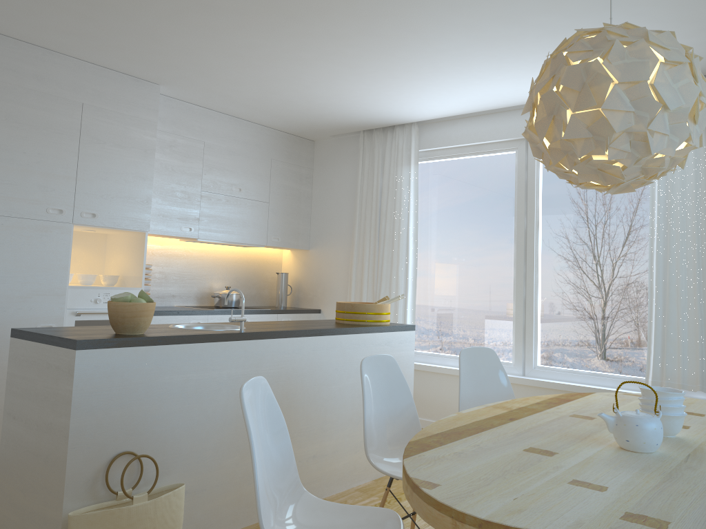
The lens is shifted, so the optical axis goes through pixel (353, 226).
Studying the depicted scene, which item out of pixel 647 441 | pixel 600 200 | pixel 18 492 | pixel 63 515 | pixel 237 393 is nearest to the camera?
pixel 647 441

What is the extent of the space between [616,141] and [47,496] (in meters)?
2.50

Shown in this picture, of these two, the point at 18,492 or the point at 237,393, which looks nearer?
the point at 18,492

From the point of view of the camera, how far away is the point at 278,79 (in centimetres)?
453

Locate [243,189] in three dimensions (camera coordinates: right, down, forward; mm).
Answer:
(-1020, -337, 5661)

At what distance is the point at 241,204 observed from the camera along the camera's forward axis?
222 inches

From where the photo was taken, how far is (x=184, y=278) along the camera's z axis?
5.59 m

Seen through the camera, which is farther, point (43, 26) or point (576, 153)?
point (43, 26)

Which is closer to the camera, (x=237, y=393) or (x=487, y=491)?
(x=487, y=491)

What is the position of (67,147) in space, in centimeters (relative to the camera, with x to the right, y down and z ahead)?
(-196, -54, 418)

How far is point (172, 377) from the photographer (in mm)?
2700

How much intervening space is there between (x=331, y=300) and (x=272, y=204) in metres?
1.12

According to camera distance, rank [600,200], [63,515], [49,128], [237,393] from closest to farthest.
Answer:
[63,515]
[237,393]
[49,128]
[600,200]

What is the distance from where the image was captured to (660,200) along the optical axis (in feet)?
13.8

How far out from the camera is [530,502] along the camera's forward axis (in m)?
1.40

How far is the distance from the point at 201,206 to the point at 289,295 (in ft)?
5.25

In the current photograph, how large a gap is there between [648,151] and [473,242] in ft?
10.6

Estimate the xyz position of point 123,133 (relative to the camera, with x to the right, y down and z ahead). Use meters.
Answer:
(-1.70, -0.68, 4.51)

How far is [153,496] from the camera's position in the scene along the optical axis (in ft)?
8.47

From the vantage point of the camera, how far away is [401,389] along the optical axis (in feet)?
9.15

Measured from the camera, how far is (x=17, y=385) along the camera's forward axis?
2.65m

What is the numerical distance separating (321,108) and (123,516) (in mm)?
3635

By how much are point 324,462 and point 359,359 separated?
0.62 metres
